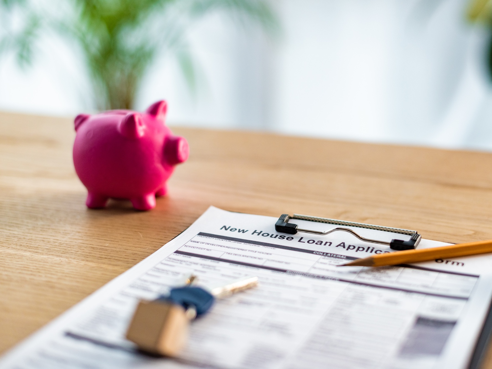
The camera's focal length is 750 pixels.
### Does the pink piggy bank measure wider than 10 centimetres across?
No

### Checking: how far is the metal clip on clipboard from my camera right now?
The depth is 59 centimetres.

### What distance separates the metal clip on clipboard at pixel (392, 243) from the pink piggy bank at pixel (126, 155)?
It's about 23 centimetres.

